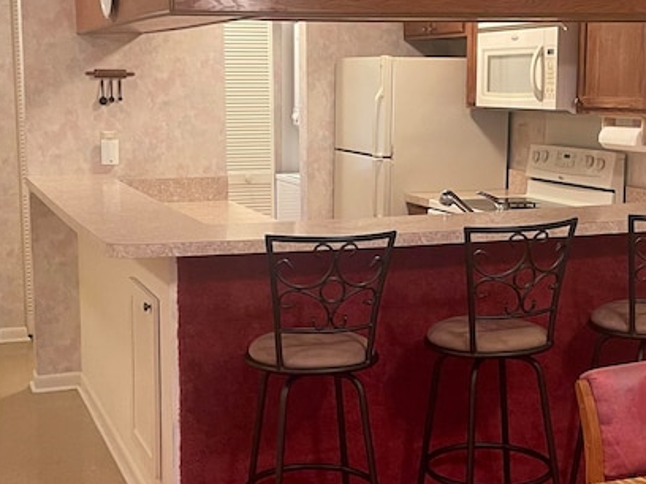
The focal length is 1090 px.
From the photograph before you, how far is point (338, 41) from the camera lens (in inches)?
241

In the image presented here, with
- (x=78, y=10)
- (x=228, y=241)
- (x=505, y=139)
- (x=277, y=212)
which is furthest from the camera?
(x=277, y=212)

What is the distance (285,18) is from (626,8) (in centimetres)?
117

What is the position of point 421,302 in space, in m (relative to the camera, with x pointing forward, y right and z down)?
(3.48, 0.31, 0.19)

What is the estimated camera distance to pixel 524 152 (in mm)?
5580

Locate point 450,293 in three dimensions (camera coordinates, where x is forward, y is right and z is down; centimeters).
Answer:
(352, 41, 16)

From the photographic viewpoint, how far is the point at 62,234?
5020mm

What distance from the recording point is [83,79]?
496cm

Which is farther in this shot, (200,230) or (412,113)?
(412,113)

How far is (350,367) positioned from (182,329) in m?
0.56

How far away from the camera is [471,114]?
5.67m

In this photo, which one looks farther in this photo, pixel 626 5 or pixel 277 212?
pixel 277 212

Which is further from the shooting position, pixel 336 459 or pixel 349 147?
pixel 349 147

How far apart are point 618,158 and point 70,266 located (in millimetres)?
2513

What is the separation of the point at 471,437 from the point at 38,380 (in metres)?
2.63

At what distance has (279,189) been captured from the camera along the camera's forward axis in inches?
282

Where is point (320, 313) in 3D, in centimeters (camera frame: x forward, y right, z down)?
(335, -1, 22)

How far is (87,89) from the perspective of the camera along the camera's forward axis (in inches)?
196

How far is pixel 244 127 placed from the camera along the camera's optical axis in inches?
282

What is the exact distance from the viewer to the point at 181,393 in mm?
3288

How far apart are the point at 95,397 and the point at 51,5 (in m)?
1.76

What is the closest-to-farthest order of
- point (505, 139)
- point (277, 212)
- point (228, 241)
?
point (228, 241) < point (505, 139) < point (277, 212)

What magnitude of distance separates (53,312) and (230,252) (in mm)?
2224
